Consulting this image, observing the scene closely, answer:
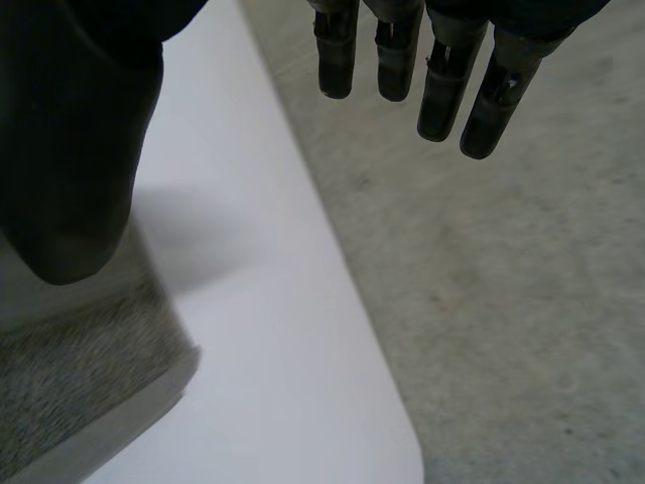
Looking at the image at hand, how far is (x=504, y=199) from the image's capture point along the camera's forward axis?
1.747 ft

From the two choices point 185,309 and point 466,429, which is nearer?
point 185,309

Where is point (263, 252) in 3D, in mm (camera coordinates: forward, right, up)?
(407, -57, -14)

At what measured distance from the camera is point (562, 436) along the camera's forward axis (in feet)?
1.80

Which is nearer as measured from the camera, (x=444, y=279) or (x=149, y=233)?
(x=149, y=233)

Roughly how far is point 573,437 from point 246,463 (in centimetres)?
50.1

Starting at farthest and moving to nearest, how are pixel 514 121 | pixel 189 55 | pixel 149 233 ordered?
pixel 514 121, pixel 189 55, pixel 149 233

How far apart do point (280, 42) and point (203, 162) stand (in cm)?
33.5

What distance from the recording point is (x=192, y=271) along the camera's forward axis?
30.0cm

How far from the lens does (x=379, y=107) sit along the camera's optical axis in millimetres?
571

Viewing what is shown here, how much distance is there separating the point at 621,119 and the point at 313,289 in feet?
1.39

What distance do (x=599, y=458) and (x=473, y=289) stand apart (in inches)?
11.10

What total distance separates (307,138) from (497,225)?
0.995 feet

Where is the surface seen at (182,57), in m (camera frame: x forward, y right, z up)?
(0.409, -0.141, 0.187)

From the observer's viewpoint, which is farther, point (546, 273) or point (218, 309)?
point (546, 273)

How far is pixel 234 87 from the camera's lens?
495mm

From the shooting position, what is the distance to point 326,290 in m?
0.51

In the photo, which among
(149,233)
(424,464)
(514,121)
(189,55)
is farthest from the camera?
(424,464)

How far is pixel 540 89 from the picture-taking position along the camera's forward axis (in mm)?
499

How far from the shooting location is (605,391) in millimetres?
524

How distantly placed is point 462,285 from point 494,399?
6.90 inches

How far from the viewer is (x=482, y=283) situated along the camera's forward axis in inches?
21.96

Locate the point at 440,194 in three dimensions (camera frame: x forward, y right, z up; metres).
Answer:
(0.560, 0.172, 0.063)
